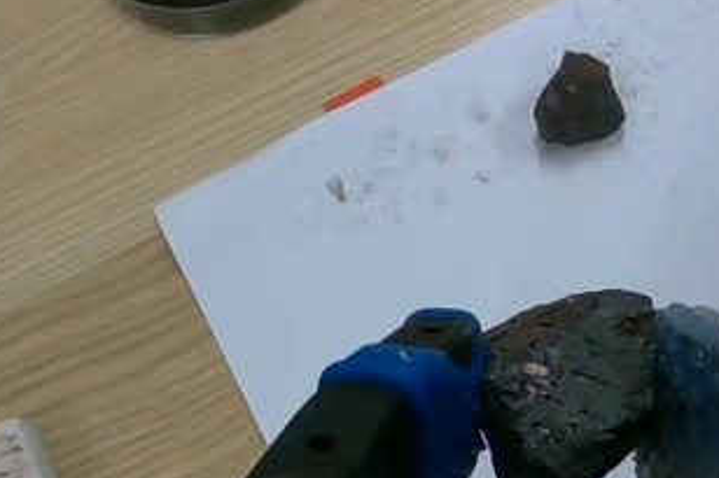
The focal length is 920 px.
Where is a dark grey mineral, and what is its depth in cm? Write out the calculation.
Position in the image: (568, 392)
Edge pixels: (484, 403), (652, 403)
Span in pixels = 652 - 484 = 168 px
True span ~ 2.4 cm
Depth = focal length * true span / span in pixels = 920 * 2.4 / 168 = 13.1 cm
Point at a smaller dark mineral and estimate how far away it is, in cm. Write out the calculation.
Position in the image: (577, 113)
Edge pixels: (580, 54), (580, 143)
Span in pixels = 143 - 54 = 89 px
True span ~ 2.5 cm
Depth = focal length * true span / span in pixels = 920 * 2.5 / 89 = 25.8 cm
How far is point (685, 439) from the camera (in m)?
0.125
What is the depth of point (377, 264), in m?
0.259
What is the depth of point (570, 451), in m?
0.129
